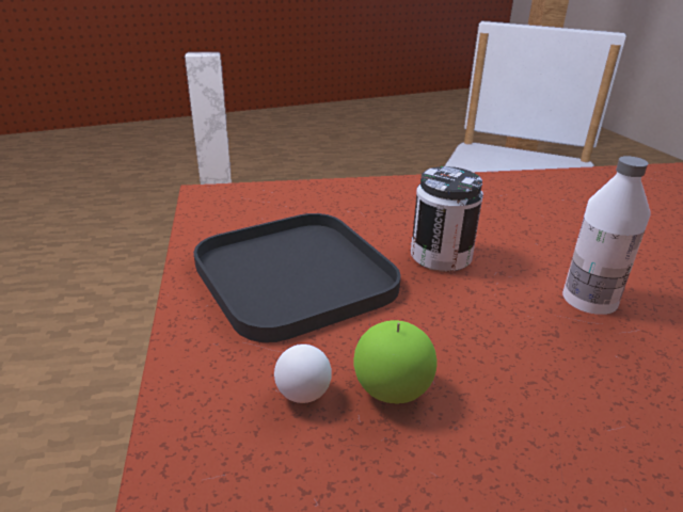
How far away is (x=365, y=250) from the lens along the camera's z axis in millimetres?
793

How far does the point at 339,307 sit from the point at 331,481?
0.730 feet

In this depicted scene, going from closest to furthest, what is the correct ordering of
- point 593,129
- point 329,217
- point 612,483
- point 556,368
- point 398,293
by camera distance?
point 612,483 → point 556,368 → point 398,293 → point 329,217 → point 593,129

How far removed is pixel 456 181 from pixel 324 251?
211 mm

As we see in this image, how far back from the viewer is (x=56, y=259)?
2084mm

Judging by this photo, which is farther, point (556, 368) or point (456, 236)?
point (456, 236)

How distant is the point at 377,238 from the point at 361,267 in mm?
91

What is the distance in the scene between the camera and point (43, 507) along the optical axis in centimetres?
122.4

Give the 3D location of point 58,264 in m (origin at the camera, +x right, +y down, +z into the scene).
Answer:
(-1.049, 0.030, 2.059)

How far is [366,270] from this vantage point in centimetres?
76.3

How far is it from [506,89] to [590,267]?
1270 millimetres

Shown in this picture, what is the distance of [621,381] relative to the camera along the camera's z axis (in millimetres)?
594

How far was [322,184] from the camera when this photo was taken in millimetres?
1011

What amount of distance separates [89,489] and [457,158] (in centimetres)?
138.0

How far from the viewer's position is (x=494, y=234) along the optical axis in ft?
2.838

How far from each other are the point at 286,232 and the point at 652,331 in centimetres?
50.9

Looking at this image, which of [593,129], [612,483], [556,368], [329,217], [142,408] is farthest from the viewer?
[593,129]

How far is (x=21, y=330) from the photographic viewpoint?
1734 mm

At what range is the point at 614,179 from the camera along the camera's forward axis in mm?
637

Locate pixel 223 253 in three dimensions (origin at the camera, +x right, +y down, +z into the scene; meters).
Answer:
(-0.168, -0.004, 0.793)

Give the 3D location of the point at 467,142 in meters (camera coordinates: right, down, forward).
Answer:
(0.434, -0.390, 1.909)

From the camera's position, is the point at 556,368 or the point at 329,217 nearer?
the point at 556,368

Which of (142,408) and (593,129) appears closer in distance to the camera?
(142,408)
